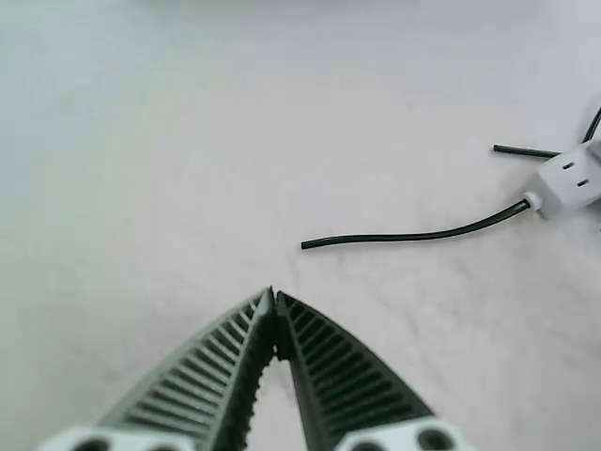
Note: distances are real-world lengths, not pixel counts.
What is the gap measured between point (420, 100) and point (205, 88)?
0.131 m

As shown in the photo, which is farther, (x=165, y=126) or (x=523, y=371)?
(x=165, y=126)

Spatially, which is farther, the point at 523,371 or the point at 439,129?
the point at 439,129

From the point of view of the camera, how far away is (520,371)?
0.598 feet

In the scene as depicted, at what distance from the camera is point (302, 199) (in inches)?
9.10

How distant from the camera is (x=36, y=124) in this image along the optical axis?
0.273 metres

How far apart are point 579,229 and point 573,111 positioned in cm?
7.3

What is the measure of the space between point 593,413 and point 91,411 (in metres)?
0.214

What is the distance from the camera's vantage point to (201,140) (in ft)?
0.835

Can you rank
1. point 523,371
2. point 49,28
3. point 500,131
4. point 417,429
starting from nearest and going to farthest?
point 417,429
point 523,371
point 500,131
point 49,28

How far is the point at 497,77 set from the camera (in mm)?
252

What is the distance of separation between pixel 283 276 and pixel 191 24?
194 millimetres

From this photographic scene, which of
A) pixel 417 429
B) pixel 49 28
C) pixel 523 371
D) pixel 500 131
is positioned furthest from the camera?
pixel 49 28

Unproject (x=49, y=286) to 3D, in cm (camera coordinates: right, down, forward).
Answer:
(-12.7, 3.4, 22.4)

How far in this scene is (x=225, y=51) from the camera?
0.922 feet

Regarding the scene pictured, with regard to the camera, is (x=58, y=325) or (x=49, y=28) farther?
(x=49, y=28)

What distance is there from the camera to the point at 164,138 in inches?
10.16

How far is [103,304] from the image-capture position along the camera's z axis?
8.50 inches

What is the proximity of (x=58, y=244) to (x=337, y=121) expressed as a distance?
17.0 cm

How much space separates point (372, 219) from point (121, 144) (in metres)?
0.157

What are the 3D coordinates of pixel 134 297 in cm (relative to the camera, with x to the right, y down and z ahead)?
(-7.9, 3.8, 21.6)

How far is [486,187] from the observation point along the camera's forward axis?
22.0 cm

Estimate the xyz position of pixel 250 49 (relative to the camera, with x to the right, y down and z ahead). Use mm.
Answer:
(-27, -112, 279)
